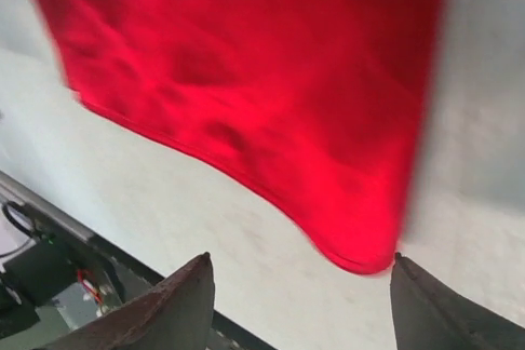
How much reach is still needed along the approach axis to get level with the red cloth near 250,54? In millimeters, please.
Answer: about 77 mm
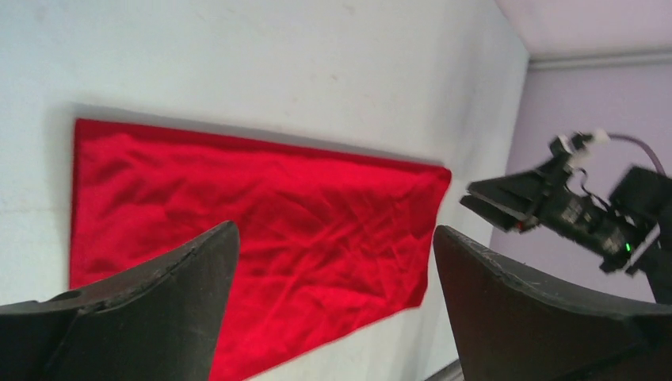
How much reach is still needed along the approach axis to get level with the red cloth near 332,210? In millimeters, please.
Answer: about 144 mm
